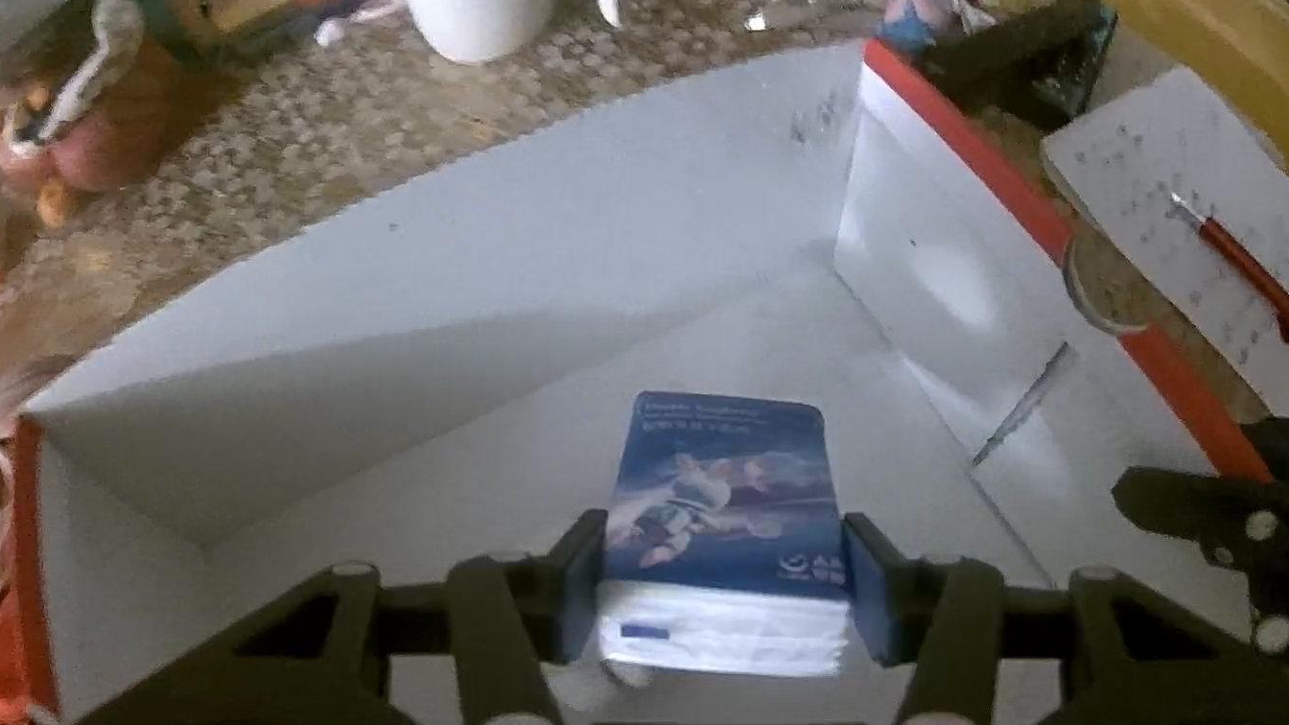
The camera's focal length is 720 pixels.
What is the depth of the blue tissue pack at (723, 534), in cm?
13.6
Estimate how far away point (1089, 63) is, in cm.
35.6
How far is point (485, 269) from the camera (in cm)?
19.3
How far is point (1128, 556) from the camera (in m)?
0.175
